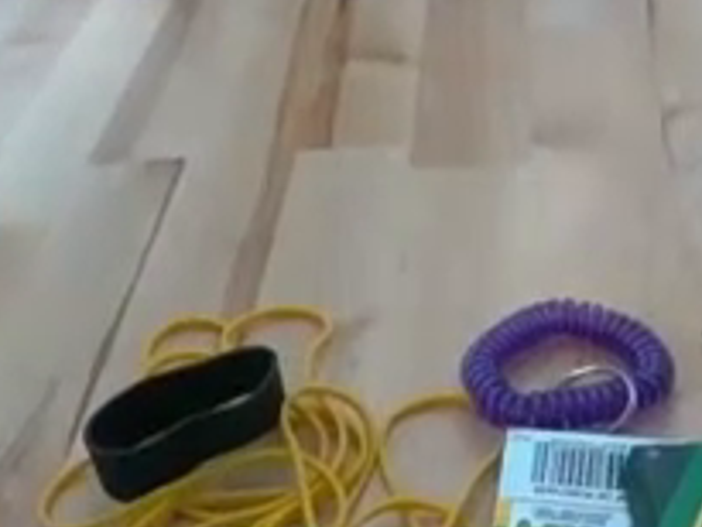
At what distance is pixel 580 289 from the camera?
1.145 ft

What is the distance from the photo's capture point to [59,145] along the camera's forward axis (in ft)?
1.550

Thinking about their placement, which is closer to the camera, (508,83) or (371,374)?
(371,374)

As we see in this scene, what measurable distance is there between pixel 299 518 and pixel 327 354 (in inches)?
2.69

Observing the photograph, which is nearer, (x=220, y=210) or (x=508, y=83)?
(x=220, y=210)

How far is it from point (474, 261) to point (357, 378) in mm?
65

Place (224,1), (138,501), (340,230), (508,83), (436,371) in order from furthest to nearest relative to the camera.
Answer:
(224,1), (508,83), (340,230), (436,371), (138,501)

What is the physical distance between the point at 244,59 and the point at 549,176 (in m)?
0.176

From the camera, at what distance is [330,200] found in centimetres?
40.8

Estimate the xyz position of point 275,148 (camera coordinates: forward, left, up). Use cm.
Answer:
(44.6, 3.1, 4.4)

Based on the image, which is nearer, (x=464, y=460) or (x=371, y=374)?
(x=464, y=460)

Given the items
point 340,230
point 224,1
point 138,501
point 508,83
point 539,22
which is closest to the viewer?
point 138,501

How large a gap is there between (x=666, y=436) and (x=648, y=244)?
0.287 feet

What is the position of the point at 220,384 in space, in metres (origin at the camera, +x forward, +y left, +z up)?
(0.295, 0.035, -0.033)

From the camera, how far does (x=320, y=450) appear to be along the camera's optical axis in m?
0.298

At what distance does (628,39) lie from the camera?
48.8 centimetres

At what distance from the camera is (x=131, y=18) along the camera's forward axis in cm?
58.3

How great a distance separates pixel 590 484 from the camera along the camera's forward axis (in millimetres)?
267

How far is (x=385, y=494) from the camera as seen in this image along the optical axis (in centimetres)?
28.3

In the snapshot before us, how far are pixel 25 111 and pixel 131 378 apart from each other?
21.7 centimetres

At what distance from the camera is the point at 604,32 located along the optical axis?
0.497 m

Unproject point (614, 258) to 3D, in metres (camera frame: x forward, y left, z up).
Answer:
(0.359, -0.079, 0.000)
